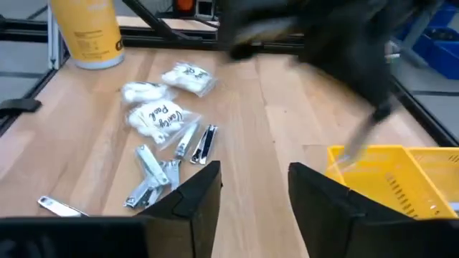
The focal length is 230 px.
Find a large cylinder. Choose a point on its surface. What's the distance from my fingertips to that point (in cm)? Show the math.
Where the fingertips would meet: at (253, 169), depth ~ 10.9 cm
Large cylinder: at (86, 29), depth ~ 43.0 cm
Forward = object depth - fingertip depth = 43.0 - 10.9 = 32.1 cm
Right of the fingertips ~ -28.1 cm
Down from the fingertips ~ -20.6 cm
Distance = sqrt(forward**2 + right**2 + down**2) = sqrt(32.1**2 + (-28.1)**2 + (-20.6)**2) = 47.4 cm
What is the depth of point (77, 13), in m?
0.408
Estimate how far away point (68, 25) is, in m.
0.422
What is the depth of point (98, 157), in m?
0.338
